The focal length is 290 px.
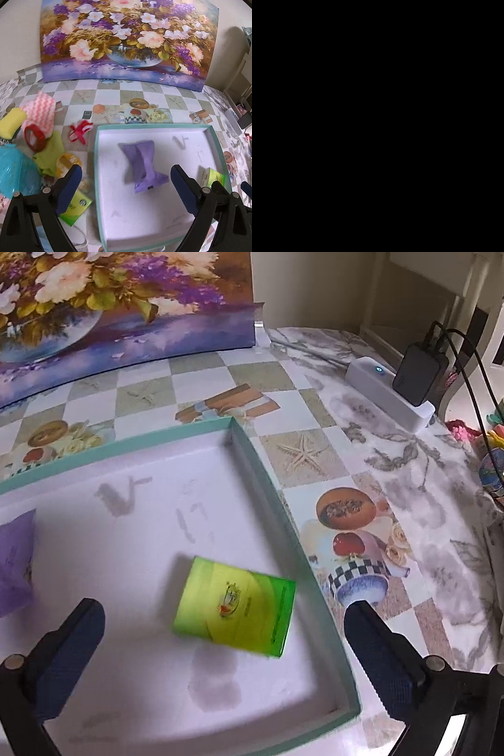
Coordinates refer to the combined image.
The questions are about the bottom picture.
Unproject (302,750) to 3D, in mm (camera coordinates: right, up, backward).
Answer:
(36, -149, -126)

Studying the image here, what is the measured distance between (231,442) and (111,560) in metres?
0.139

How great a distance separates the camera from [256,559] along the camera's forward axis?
19.3 centimetres

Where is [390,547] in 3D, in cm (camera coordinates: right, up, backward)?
(11.1, -3.3, -20.8)

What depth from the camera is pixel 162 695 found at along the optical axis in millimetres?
138

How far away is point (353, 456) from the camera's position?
0.257 meters

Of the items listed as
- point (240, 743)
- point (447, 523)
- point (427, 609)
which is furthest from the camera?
point (447, 523)

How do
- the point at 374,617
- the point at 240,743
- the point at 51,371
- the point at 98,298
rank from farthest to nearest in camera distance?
the point at 51,371
the point at 98,298
the point at 240,743
the point at 374,617

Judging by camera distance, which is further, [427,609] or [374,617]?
[427,609]

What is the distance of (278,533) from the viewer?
194 millimetres

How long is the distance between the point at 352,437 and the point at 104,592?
25.9 cm

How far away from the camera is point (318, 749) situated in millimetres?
126

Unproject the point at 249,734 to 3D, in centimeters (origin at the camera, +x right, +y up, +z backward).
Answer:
(0.3, -13.5, -12.9)

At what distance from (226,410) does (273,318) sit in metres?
0.266

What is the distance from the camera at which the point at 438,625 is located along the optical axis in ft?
0.570

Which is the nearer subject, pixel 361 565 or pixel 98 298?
pixel 361 565

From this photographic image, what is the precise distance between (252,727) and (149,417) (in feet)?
0.898

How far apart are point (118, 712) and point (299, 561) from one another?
14.9 cm

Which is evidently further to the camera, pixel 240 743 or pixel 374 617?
pixel 240 743

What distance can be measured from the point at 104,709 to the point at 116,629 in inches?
2.20

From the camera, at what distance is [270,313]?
404 millimetres

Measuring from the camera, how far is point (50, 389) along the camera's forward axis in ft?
0.979

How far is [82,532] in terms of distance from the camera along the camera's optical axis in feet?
0.626
